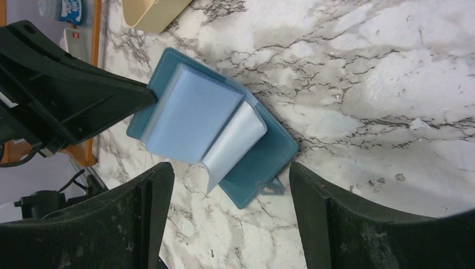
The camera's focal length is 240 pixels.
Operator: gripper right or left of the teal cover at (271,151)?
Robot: left
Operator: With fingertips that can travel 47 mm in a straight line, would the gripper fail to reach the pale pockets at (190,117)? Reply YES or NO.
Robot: YES.
